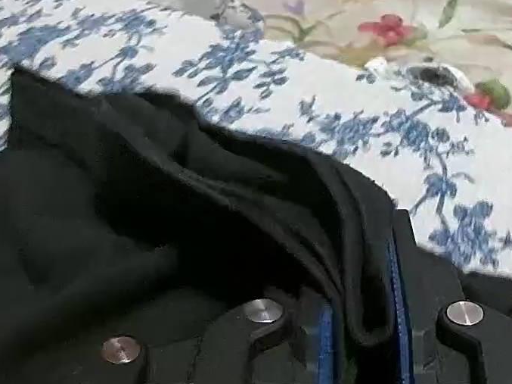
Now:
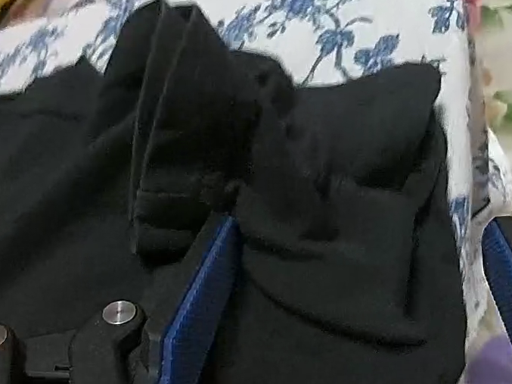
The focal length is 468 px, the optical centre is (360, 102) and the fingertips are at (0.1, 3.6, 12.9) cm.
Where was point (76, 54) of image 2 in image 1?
[173, 64]
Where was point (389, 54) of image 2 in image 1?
[482, 220]
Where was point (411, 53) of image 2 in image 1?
[500, 226]
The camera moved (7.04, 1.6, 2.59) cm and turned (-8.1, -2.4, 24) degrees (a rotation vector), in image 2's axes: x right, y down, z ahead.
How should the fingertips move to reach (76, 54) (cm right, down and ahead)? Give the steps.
Match in image 1: (173, 64)
Lens distortion: too large to triangulate
Depth by eye ≈ 27.0 cm
Right of the camera ≈ -19.0 cm
Down from the camera ≈ -3.2 cm
Offset = (right, down, depth) - fingertips = (-19.0, -3.2, 27.0) - (0.1, 3.6, 12.9) = (-19.1, -6.8, 14.1) cm
Between the fingers? no
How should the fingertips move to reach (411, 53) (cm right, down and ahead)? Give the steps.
Match in image 1: (500, 226)
Lens distortion: too large to triangulate
Depth by eye ≈ 19.4 cm
Right of the camera = (x - centre x) · depth / focal length = (411 - 360) · 19.4 / 468 = 2.1 cm
Down from the camera = (y - centre y) · depth / focal length = (53 - 102) · 19.4 / 468 = -2.0 cm
Offset = (right, down, depth) - fingertips = (2.1, -2.0, 19.4) - (0.1, 3.6, 12.9) = (2.0, -5.6, 6.5) cm
Between the fingers? no
